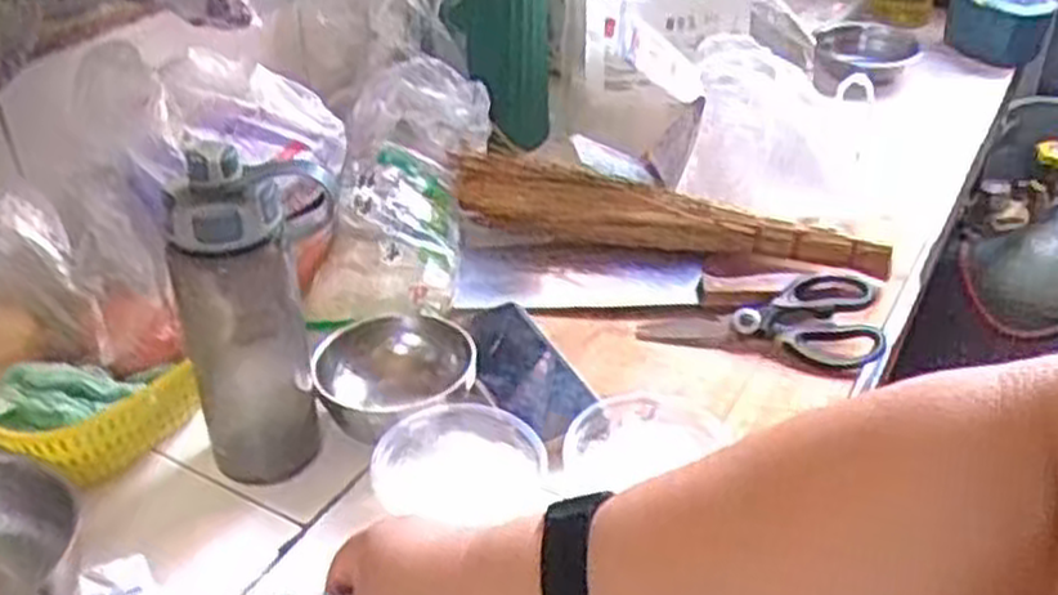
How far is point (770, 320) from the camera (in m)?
0.865
